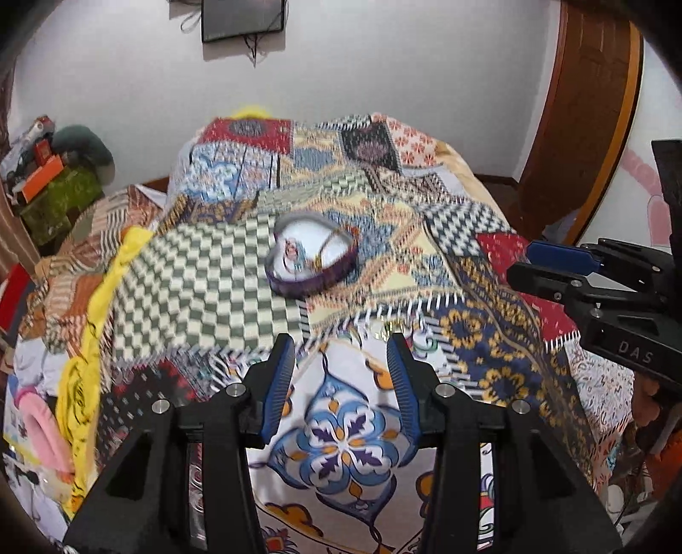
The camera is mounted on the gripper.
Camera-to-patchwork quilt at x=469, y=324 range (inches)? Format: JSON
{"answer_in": 8.7}
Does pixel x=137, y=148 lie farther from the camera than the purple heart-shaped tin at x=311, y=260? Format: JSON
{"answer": true}
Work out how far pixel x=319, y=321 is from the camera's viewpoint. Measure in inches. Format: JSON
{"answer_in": 9.9}
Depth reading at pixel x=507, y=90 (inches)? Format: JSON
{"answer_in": 48.6}
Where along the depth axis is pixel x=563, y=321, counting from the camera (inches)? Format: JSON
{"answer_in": 9.7}
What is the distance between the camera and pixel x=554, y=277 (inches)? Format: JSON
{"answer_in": 4.5}
